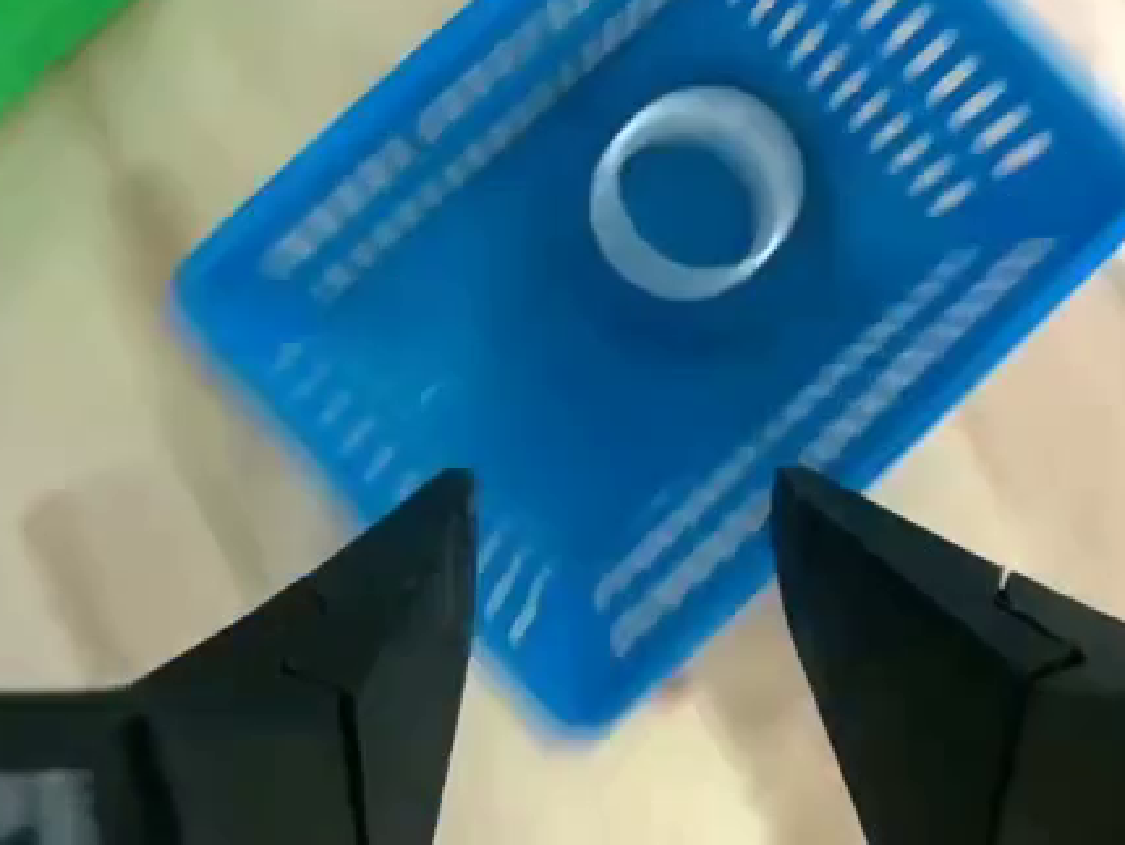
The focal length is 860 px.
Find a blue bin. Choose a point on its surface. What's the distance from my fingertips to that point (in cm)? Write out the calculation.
Where the fingertips would meet: at (648, 518), depth ≈ 10.9 cm
Blue bin: at (401, 304), depth ≈ 20.7 cm
Forward = object depth − fingertip depth = 20.7 − 10.9 = 9.8 cm
Right of the fingertips ≈ -5.0 cm
Down from the fingertips ≈ -3.5 cm
Total distance = √(forward² + right² + down²) = √(9.8² + (-5.0)² + (-3.5)²) = 11.5 cm
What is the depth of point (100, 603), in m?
0.208
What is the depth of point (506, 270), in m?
0.208
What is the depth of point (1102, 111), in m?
0.158
